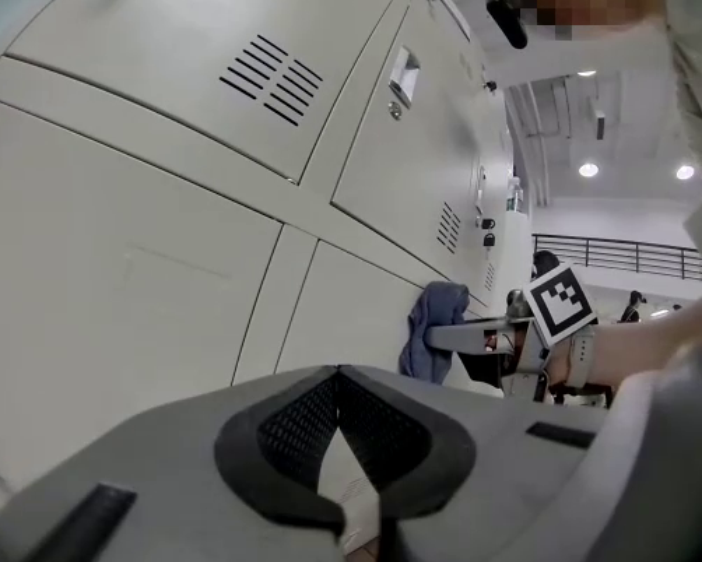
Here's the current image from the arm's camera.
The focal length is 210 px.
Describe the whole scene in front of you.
Your camera has a tilted view of a row of metal lockers with vents and locks, with your own gripper jaws in the foreground. A second gripper, carrying a black-and-white square marker and worn or held at a person's arm, presses a cloth against the lockers. Behind it is a white room with ceiling lights and a dark railing.
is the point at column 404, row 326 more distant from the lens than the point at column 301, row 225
yes
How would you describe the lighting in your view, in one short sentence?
The room is brightly lit by round ceiling lights.
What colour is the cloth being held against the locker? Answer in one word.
Blue
